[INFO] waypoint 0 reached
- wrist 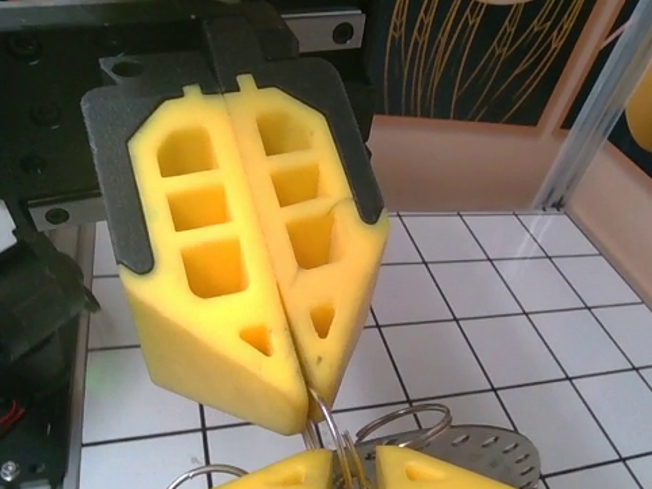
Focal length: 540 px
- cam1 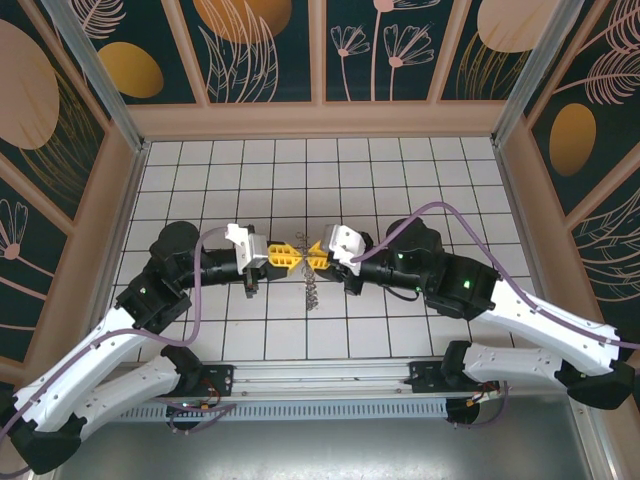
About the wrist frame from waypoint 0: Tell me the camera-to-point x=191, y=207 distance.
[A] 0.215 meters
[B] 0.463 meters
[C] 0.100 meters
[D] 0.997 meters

C

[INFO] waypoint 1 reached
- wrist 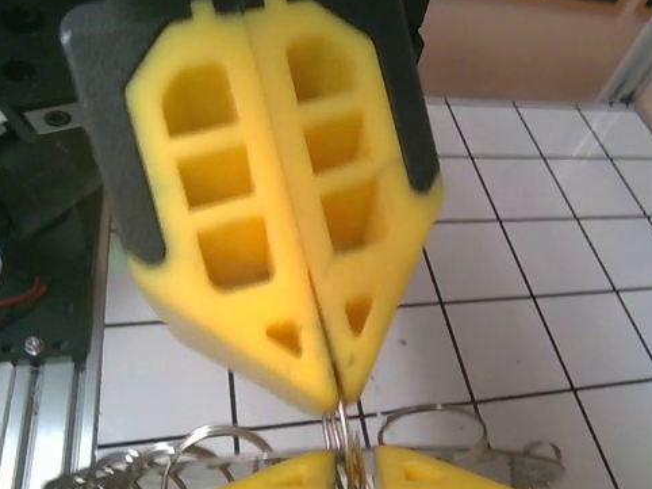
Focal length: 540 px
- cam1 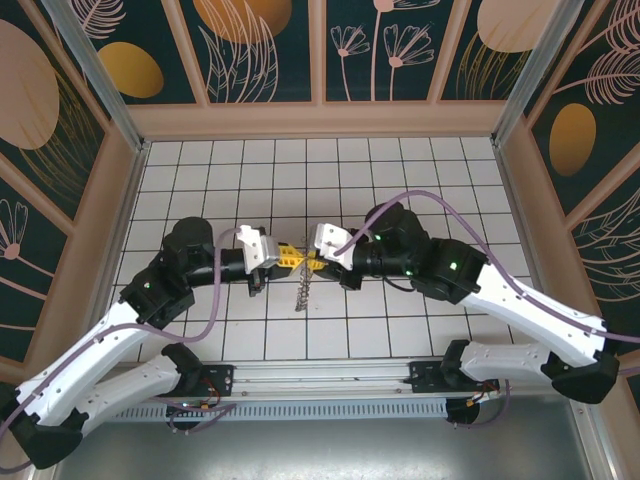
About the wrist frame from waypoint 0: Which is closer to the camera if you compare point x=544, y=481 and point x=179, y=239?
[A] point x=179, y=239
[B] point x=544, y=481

A

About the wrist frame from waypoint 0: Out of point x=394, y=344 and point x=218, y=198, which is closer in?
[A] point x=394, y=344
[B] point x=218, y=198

B

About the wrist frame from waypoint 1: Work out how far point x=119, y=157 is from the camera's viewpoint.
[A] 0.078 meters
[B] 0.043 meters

A

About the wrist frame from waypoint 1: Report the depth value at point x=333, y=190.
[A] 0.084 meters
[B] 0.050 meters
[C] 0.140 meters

A

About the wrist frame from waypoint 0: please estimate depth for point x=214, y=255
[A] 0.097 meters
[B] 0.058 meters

A

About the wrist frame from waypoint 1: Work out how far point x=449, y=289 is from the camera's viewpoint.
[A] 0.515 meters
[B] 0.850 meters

A

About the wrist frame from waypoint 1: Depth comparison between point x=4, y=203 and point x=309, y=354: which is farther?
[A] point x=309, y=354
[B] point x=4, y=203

B

